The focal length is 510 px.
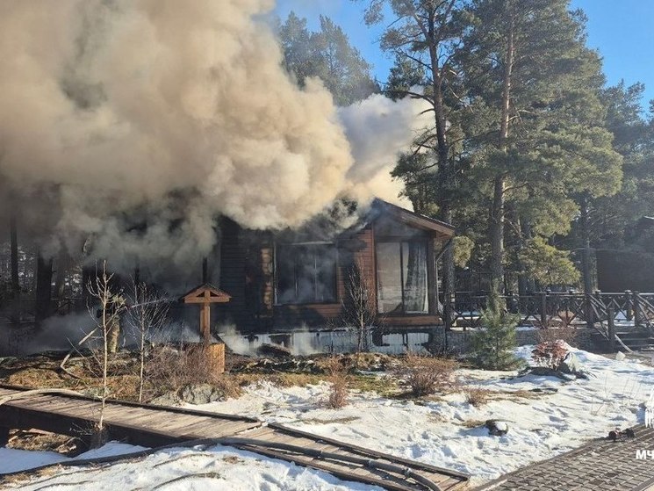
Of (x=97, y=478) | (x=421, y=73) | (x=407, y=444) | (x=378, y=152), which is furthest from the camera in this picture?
(x=421, y=73)

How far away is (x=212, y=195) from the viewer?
1313 cm

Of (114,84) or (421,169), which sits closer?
(114,84)

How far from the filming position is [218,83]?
44.4 ft

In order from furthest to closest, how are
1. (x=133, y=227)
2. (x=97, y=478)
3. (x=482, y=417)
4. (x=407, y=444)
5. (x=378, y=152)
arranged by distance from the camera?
(x=378, y=152), (x=133, y=227), (x=482, y=417), (x=407, y=444), (x=97, y=478)

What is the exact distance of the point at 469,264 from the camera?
30.6 metres

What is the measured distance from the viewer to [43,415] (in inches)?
281

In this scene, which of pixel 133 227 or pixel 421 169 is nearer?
pixel 133 227

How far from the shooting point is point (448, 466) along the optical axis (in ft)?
18.1

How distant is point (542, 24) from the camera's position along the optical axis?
20508 millimetres

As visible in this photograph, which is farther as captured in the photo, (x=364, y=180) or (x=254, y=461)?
(x=364, y=180)

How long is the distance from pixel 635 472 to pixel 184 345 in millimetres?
8341

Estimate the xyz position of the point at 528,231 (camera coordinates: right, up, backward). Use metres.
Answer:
(11.04, 0.77, -27.91)

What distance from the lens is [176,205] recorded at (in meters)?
13.4

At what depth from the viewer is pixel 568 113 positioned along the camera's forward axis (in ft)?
74.2

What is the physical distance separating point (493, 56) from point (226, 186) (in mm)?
14864

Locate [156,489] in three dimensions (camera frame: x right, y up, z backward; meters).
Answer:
(-1.40, -2.00, -4.17)

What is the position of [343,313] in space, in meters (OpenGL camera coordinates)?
(0.46, -1.86, -13.98)

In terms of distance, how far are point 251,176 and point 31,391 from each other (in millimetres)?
7150

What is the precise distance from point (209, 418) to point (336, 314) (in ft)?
24.9

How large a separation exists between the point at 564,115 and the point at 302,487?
22.3 m

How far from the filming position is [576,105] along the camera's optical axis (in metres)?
22.3

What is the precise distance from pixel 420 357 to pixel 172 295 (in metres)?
6.79
